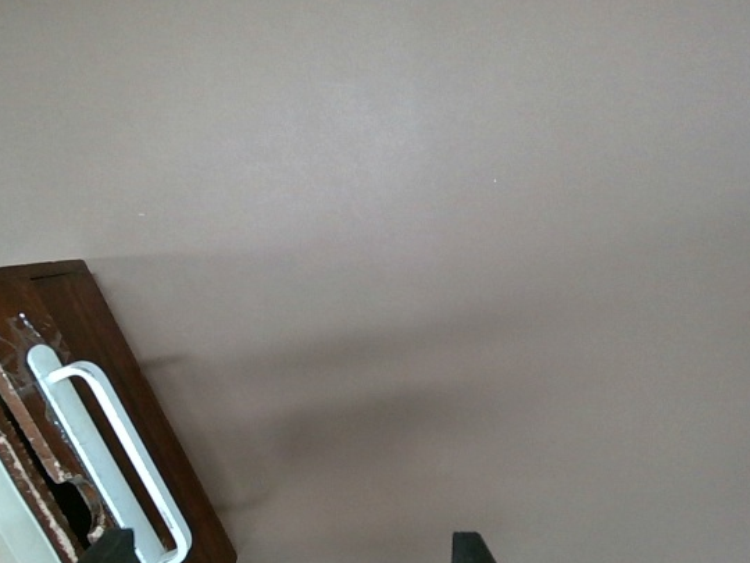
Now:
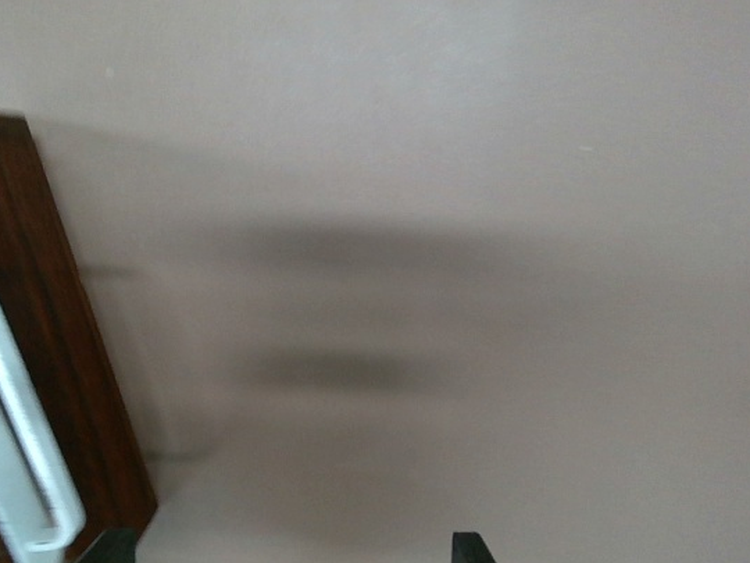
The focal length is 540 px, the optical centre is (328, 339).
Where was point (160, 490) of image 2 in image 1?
[235, 537]
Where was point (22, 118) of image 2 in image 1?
[82, 261]
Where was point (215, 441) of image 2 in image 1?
[273, 481]
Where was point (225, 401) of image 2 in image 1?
[274, 443]
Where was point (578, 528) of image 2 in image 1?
[590, 479]
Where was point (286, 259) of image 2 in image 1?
[297, 315]
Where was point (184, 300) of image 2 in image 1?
[225, 368]
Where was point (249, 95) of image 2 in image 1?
[243, 205]
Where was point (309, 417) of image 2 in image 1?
[344, 440]
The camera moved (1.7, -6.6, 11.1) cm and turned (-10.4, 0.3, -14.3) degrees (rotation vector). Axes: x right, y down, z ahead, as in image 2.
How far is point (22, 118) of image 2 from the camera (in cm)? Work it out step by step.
Match in image 1: (82, 261)
Lens distortion: small
With the camera's turn undone = (82, 261) rotated by (10.4, -0.3, 14.3) degrees = (106, 94)
Parallax in x = 106 − 22 = 84 px
Pixels from centre = 106 − 328 = -222 px
Depth = (focal length × move right − pixels from centre × move ahead) / parallax = (540 × 1.7 − (-222) × 11.1) / 84 = (918 − (-2464.2)) / 84 = 3382.2 / 84 = 40.3 cm
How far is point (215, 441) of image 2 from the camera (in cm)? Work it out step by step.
Match in image 1: (273, 481)
Lens distortion: small
With the camera's turn undone = (273, 481) rotated by (10.4, -0.3, 14.3) degrees = (251, 363)
Parallax in y = 363 − 441 = -78 px
Pixels from centre = 363 − 339 = 24 px
Depth = (focal length × move down − pixels from centre × move ahead) / parallax = (540 × (-6.6) − 24 × 11.1) / (-78) = (-3564 − 266.4) / (-78) = -3830.4 / (-78) = 49.1 cm
